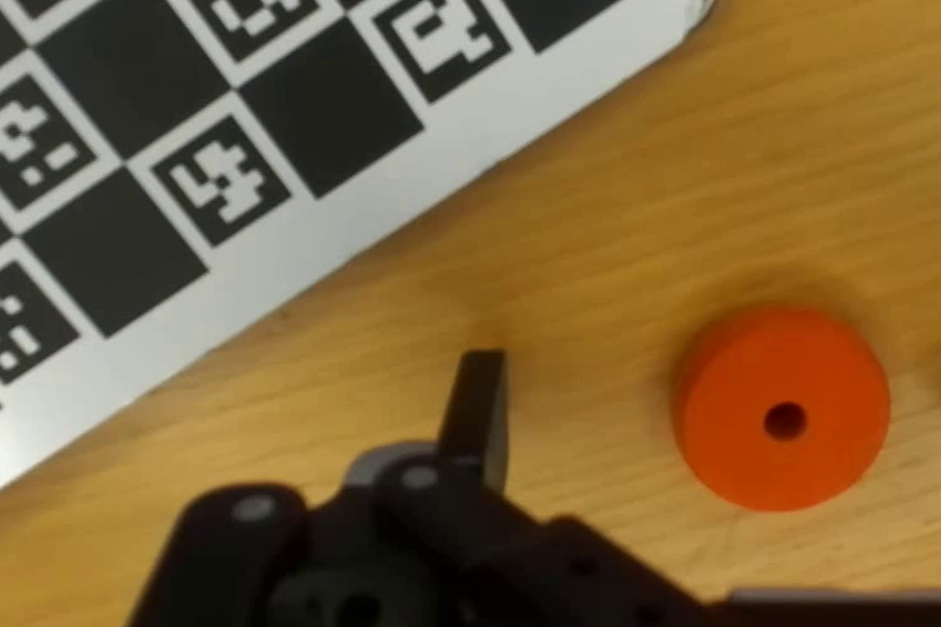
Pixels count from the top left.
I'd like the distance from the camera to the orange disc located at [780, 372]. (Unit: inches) around 6.1 in
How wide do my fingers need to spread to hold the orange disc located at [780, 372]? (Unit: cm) around 3.7 cm
